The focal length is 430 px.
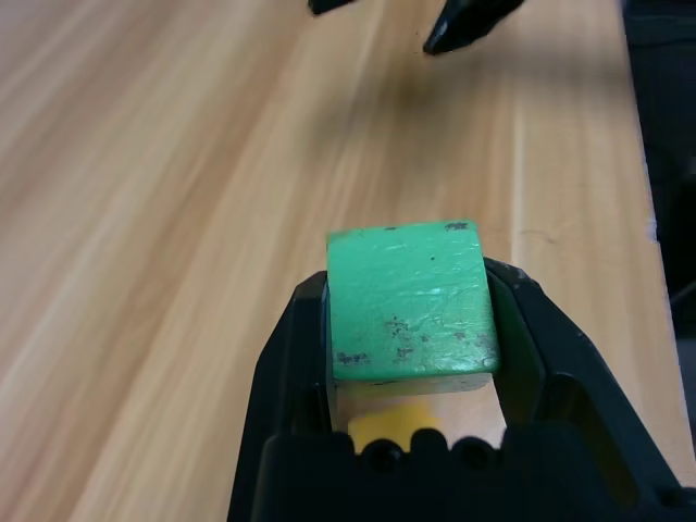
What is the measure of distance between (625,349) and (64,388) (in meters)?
0.32

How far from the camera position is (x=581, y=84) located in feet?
1.12

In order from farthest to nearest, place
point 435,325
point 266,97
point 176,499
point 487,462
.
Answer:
point 266,97 > point 176,499 > point 435,325 > point 487,462

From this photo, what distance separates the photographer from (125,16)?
1.443ft

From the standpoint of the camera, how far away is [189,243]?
293 mm

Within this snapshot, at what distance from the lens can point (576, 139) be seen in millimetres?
312

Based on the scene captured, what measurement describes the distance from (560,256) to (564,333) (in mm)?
195

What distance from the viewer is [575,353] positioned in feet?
0.28

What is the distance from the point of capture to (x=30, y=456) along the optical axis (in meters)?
0.23

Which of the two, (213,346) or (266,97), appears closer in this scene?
(213,346)

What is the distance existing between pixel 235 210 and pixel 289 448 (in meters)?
0.26

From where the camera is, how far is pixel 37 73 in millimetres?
398

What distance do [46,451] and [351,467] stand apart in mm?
251

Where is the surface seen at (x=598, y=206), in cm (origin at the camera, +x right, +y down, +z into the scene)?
(16.6, -3.7, 28.2)

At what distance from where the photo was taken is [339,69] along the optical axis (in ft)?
1.22

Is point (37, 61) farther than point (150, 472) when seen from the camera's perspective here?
Yes

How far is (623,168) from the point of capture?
296mm

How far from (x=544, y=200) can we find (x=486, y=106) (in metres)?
0.10

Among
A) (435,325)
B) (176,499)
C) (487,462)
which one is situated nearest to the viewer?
(487,462)

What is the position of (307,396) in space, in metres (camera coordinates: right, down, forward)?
(-0.008, 0.026, 0.083)

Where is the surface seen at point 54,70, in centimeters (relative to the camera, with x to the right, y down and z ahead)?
(-27.6, -18.1, 40.0)

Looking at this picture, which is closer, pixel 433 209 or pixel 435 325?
pixel 435 325
